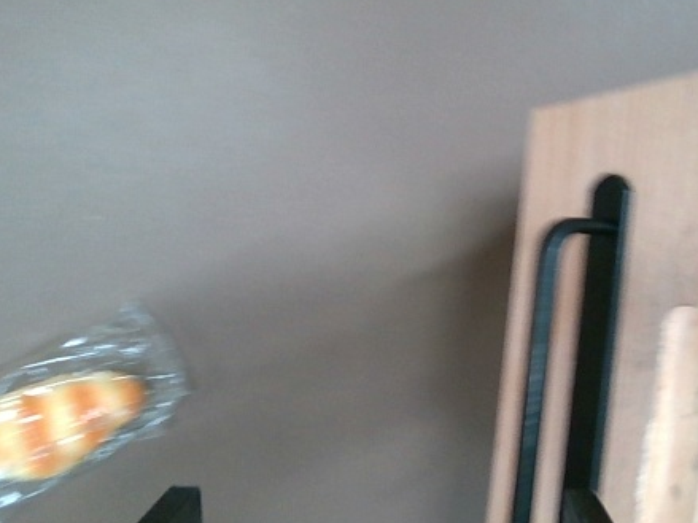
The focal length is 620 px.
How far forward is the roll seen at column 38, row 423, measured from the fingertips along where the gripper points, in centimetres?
21.7
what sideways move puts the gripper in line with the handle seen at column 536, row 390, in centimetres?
right: 6.0
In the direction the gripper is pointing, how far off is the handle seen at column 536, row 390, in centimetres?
9.3
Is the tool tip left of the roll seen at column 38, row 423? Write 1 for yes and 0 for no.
0
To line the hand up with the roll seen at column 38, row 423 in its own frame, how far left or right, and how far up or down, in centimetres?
left: 23.2, down: 8.2
